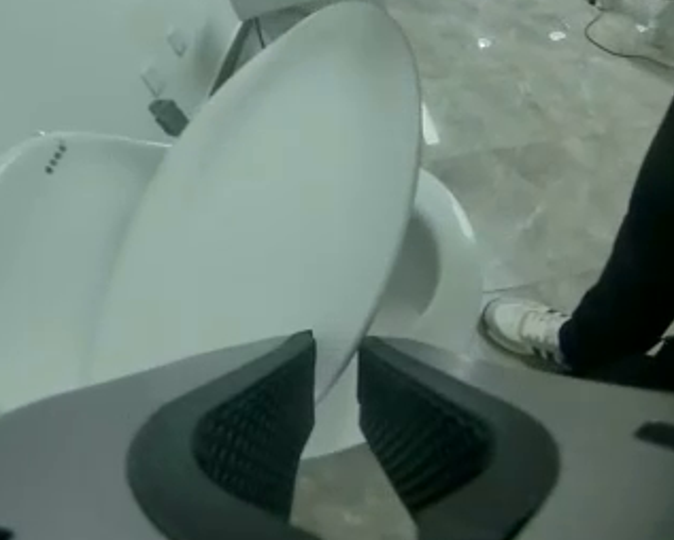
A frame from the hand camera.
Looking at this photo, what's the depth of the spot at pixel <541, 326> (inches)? Roughly 22.1 in.
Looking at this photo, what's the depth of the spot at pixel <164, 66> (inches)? Roughly 33.6 in.
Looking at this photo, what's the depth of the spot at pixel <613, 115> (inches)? Roughly 31.4 in.
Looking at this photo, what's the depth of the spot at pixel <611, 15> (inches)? Roughly 37.0 in.
